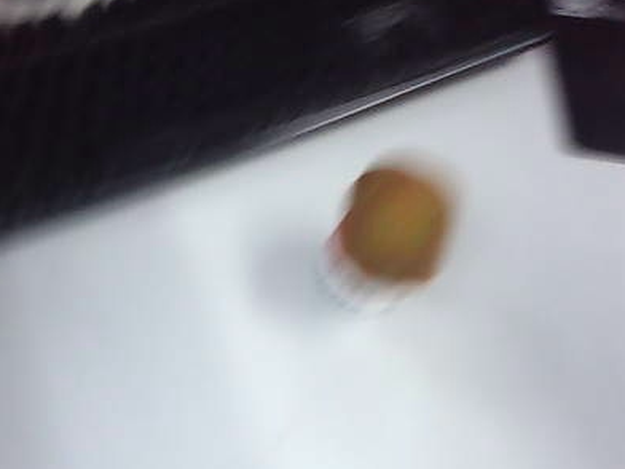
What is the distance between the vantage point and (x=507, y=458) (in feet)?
1.265

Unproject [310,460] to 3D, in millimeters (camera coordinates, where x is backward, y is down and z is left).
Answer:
(-362, 115, 1)

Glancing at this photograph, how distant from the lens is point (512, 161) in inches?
20.20

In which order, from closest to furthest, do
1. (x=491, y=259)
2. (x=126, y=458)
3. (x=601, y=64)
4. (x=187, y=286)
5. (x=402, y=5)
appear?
(x=126, y=458), (x=187, y=286), (x=491, y=259), (x=402, y=5), (x=601, y=64)

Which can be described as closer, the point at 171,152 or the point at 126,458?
the point at 126,458

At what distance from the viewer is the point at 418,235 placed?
338mm

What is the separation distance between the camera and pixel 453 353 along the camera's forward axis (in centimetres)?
41.6

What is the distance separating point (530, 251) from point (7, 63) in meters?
0.338

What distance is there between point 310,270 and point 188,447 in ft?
0.425

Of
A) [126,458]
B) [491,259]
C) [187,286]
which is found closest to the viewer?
[126,458]

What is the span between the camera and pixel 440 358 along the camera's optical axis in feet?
1.355

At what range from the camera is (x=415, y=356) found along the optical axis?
0.410 meters

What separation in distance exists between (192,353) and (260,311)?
0.154 ft

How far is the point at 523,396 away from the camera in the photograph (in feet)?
1.343

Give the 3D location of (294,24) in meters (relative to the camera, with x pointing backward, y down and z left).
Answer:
(-0.488, -0.137, 0.013)

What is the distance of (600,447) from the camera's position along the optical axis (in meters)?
0.401

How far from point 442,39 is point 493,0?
6.1 cm

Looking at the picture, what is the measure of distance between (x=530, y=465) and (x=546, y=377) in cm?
5.6

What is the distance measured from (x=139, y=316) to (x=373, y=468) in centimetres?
14.8

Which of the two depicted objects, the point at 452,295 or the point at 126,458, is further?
the point at 452,295

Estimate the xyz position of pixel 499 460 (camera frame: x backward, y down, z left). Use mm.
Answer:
(-384, 120, -99)

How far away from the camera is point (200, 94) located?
440 mm

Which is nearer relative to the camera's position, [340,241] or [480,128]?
[340,241]
